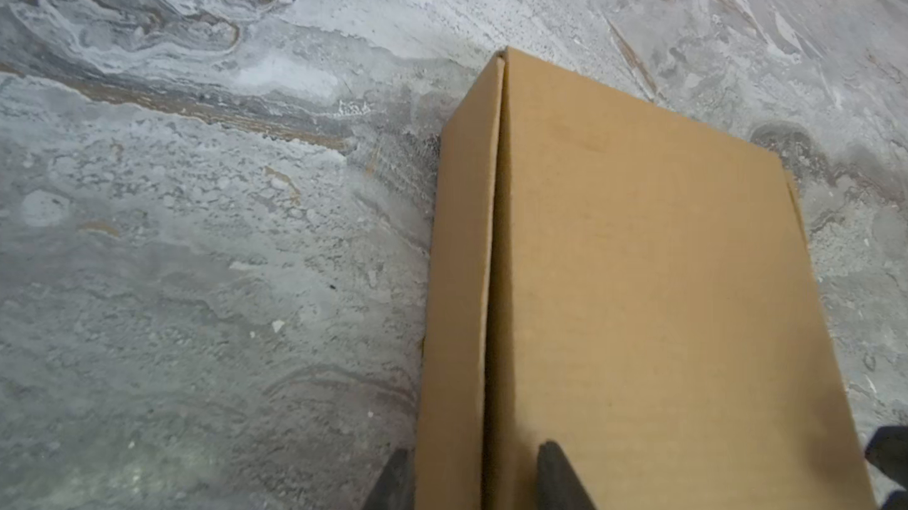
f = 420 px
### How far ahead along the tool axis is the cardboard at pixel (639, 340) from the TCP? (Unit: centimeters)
3.0 centimeters

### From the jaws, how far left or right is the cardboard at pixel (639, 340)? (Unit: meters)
right: 0.046 meters

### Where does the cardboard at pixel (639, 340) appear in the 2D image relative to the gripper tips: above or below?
above

